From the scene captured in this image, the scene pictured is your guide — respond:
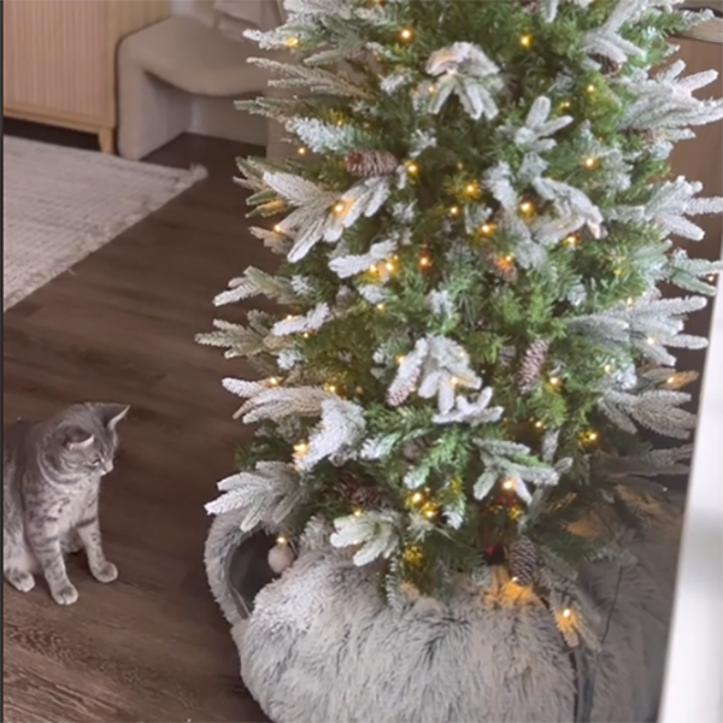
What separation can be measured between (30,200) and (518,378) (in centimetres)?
219

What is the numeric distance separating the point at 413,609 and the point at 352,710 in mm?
156

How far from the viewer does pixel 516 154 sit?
1498 mm

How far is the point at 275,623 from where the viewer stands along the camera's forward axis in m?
1.75

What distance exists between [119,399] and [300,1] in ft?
3.86

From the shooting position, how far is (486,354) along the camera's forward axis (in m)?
1.60

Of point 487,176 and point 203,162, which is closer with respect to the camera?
point 487,176

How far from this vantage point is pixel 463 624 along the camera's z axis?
1.70 metres

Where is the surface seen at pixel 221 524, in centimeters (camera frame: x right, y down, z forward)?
(-22, 26, 202)

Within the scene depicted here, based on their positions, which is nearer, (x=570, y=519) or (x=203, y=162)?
(x=570, y=519)

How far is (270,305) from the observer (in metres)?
3.01

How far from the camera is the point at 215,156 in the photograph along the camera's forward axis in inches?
152

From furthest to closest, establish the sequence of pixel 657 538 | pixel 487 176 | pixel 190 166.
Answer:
pixel 190 166 > pixel 657 538 > pixel 487 176

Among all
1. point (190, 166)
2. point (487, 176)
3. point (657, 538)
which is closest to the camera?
point (487, 176)

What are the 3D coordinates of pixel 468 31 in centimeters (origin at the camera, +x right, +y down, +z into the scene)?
(13, -39, 151)

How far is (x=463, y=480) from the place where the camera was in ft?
5.52

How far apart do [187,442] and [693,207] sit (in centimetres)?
115

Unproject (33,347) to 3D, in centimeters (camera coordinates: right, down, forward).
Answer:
(-71, -3, 275)

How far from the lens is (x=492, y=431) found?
64.4 inches

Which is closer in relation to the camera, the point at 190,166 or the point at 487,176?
the point at 487,176

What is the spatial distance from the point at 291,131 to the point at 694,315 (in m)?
1.13

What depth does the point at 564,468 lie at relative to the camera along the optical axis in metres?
1.68

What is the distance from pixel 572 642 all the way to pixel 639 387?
38cm
